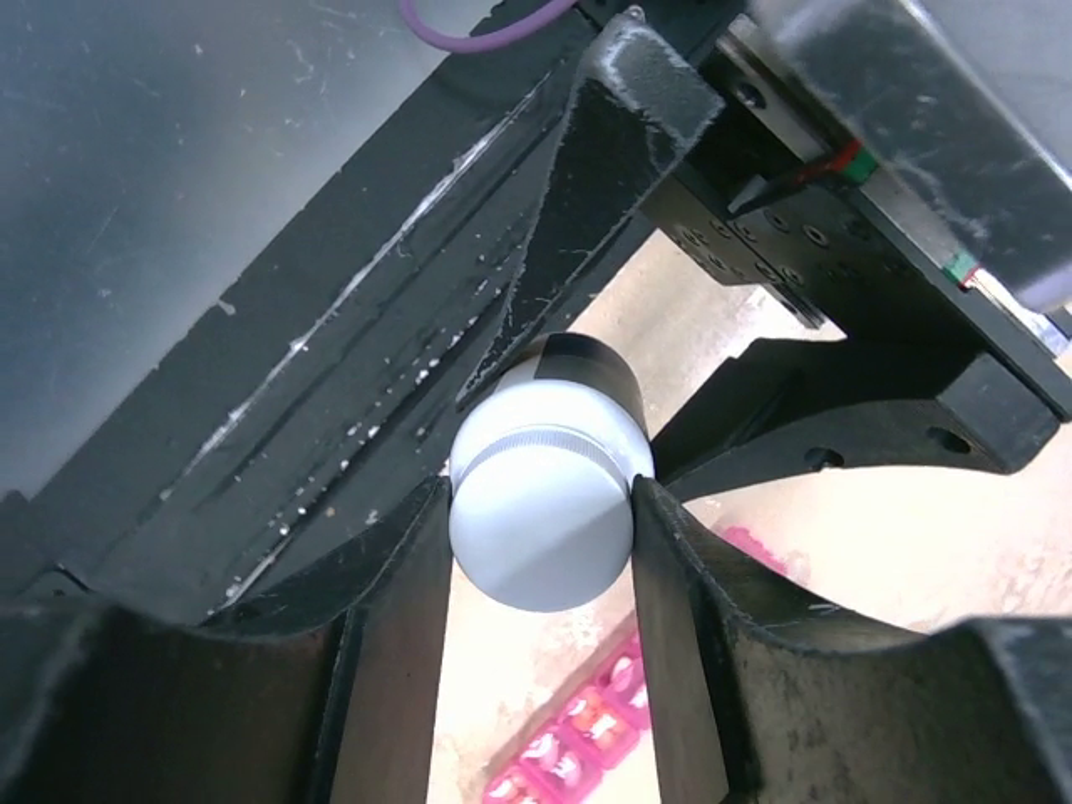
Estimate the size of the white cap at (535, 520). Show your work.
Physical span ≈ 5.1 cm
Edge pixels: (512, 604), (574, 382)
Apparent span = sqrt((574 - 512)^2 + (604 - 382)^2) = 230 px
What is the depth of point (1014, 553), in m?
0.376
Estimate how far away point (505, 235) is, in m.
0.364
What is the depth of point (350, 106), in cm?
35.7
